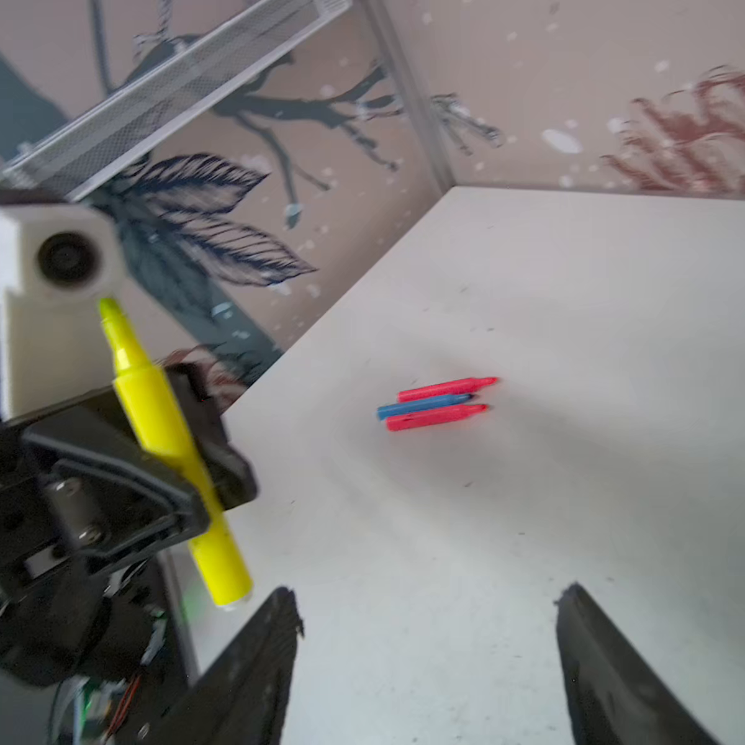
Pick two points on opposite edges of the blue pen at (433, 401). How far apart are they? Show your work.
Real size ≈ 11.1 cm
Opposite edges: (377, 414), (471, 394)
Size in the image = sqrt((471 - 377)^2 + (414 - 394)^2) = 96 px
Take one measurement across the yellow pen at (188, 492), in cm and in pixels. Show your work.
Real size ≈ 12.1 cm
Opposite edges: (103, 298), (236, 600)
Size in the image = sqrt((236 - 103)^2 + (600 - 298)^2) = 330 px
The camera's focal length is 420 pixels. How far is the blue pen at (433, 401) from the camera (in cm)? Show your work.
Depth = focal length * real size / size in the image = 420 * 11.1 / 96 = 48.6 cm
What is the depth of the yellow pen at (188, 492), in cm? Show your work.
Depth = focal length * real size / size in the image = 420 * 12.1 / 330 = 15.4 cm
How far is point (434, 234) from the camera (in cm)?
72.0
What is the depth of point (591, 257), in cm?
51.2
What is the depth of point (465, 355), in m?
0.502
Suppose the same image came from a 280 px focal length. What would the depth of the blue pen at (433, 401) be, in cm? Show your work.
Depth = focal length * real size / size in the image = 280 * 11.1 / 96 = 32.4 cm
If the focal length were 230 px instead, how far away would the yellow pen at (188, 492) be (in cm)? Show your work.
Depth = focal length * real size / size in the image = 230 * 12.1 / 330 = 8.4 cm
